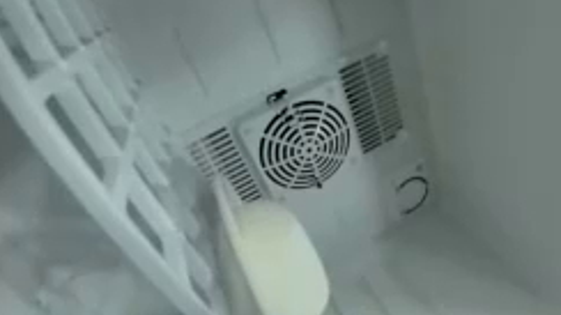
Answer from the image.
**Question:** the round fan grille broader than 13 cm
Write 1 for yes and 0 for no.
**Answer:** 0

